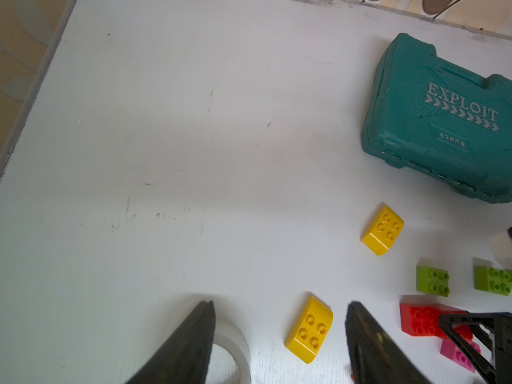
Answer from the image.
Operator: After a 180-degree roll of the camera about its lens axis, is the yellow brick at (306, 339) pictured to the right or left of the tape roll?
Robot: Left.
Operator: Suppose a tracker confused the two and placed the tape roll at the yellow brick at (306, 339)'s location. In the image, is its error toward the right or left?
Robot: Right.
